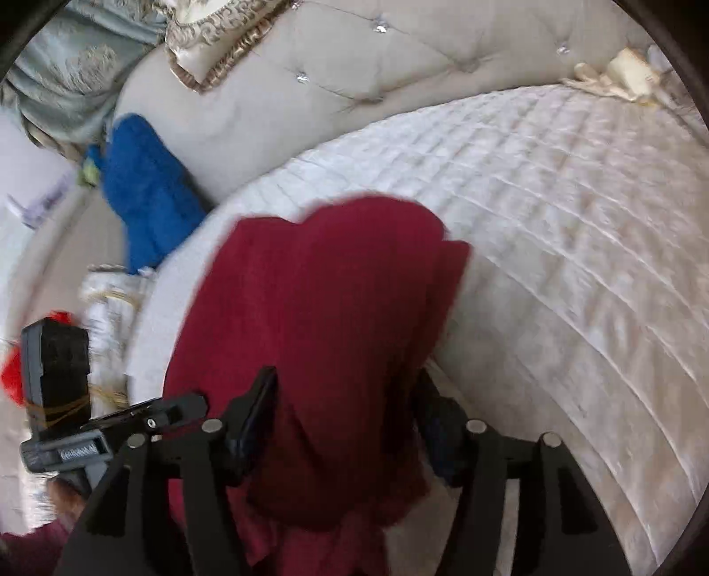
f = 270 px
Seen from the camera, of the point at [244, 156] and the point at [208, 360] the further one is the point at [244, 156].
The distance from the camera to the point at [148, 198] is 58.5 cm.
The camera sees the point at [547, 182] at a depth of 14.1 cm.
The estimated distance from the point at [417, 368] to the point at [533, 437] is 6.7 cm.
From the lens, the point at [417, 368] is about 10.4 cm away.
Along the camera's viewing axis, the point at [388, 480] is 10.2 cm out.
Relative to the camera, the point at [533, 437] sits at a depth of 8.8 cm.
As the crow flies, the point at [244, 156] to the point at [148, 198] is 34.3 cm.
